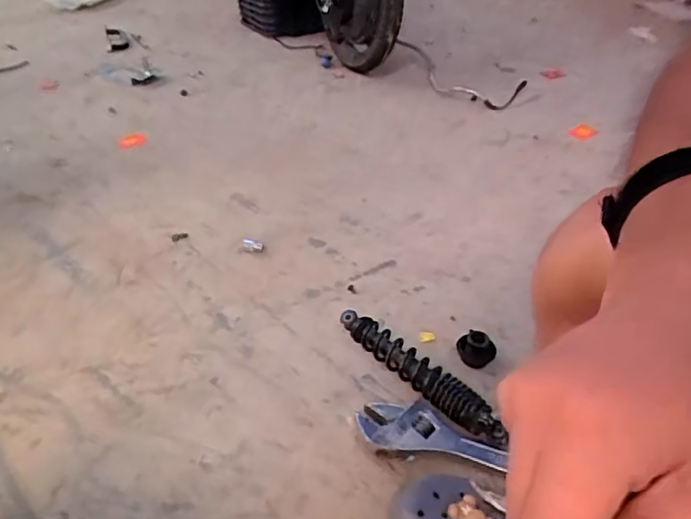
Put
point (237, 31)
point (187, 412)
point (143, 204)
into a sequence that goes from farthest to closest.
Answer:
1. point (237, 31)
2. point (143, 204)
3. point (187, 412)

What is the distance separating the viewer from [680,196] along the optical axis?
9.51 inches

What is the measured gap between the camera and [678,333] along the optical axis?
19.5cm

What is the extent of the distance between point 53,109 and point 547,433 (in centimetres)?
170.8

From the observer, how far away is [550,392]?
0.578 ft

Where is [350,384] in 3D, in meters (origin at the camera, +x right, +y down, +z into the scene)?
(0.007, 0.176, 0.780)

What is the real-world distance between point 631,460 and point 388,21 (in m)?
1.691

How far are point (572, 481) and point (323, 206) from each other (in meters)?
0.978

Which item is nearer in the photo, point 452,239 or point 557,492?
point 557,492

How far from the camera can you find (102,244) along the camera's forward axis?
3.402 ft

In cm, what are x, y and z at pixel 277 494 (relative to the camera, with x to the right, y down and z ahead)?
(-8.2, 28.2, 66.1)

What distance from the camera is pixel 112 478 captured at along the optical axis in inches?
26.30

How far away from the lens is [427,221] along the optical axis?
113.2 cm

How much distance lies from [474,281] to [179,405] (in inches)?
20.83

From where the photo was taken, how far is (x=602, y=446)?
160 mm

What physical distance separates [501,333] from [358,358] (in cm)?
22.8

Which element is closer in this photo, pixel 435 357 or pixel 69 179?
pixel 435 357

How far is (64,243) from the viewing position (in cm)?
102.6

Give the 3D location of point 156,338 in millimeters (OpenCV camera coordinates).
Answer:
(-293, 122, 845)

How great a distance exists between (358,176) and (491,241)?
34.8cm

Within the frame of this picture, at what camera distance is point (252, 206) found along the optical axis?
1.176m

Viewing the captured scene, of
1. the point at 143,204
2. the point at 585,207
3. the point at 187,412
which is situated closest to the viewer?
the point at 585,207
